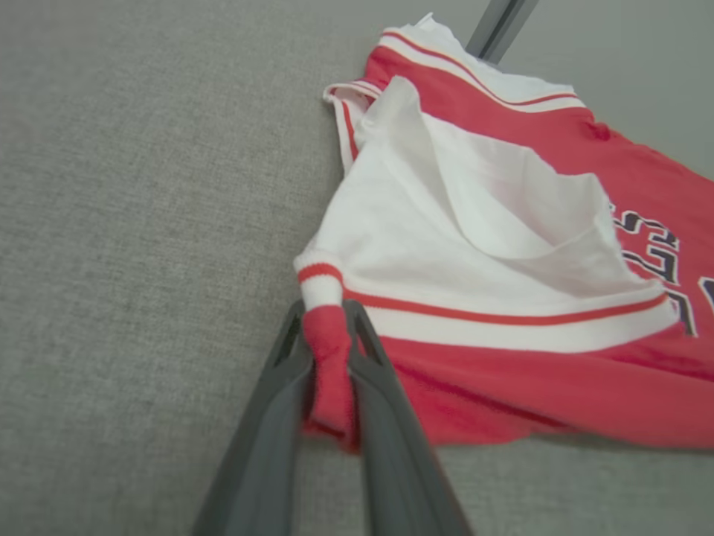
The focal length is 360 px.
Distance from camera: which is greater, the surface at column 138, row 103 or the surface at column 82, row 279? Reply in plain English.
The surface at column 138, row 103 lies farther out.

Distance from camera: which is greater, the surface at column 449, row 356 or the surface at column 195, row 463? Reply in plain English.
The surface at column 449, row 356 lies farther out.

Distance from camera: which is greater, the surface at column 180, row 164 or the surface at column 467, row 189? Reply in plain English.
The surface at column 467, row 189 lies farther out.

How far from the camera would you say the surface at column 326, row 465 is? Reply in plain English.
Estimated at 4.1 in.

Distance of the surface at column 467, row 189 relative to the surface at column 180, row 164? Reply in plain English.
About 4.8 in apart.

